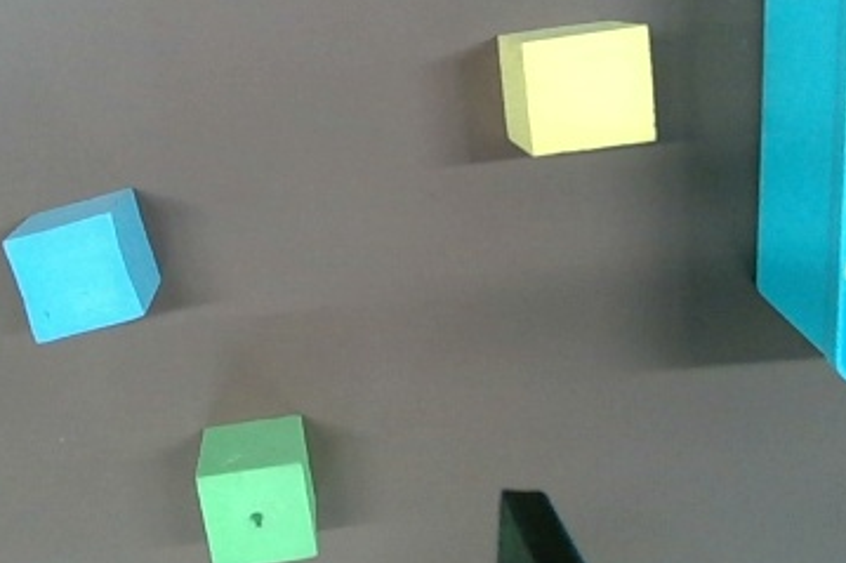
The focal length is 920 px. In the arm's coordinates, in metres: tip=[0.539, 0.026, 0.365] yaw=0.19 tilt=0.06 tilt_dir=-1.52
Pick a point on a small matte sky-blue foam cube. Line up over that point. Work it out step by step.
Small matte sky-blue foam cube: at (83, 257)
Where the gripper would land: (280, 166)
Gap right in the image ≈ -0.103 m
Gap up in the image ≈ -0.037 m
Image right, in the arm's axes = (cos(yaw), sin(yaw)) = (cos(0.19), sin(0.19)) = (0.982, 0.189)
Image up, in the arm's axes = (-sin(yaw), cos(yaw)) = (-0.189, 0.982)
Move = gap right * image right + gap up * image up = -0.103 * (0.982, 0.189) + (-0.037) * (-0.189, 0.982) = (-0.094, -0.056) m
Target = tip + move = (0.539, 0.026) + (-0.094, -0.056) = (0.445, -0.030) m
Distance to move = sqrt((-0.094)^2 + (-0.056)^2) = 0.109 m
Lined up before the move (within 0.02 m)? 0.109 >= 0.02, so no
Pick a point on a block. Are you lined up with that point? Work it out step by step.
Block: at (580, 93)
Where the gripper would land: (280, 166)
Gap right in the image ≈ 0.153 m
Gap up in the image ≈ 0.046 m
Image right, in the arm's axes = (cos(yaw), sin(yaw)) = (cos(0.19), sin(0.19)) = (0.982, 0.189)
Image up, in the arm's axes = (-sin(yaw), cos(yaw)) = (-0.189, 0.982)
Move = gap right * image right + gap up * image up = 0.153 * (0.982, 0.189) + 0.046 * (-0.189, 0.982) = (0.142, 0.074) m
Target = tip + move = (0.539, 0.026) + (0.142, 0.074) = (0.681, 0.100) m
Distance to move = sqrt(0.142^2 + 0.074^2) = 0.160 m
Lined up (within 0.02 m)? 0.160 >= 0.02, so no
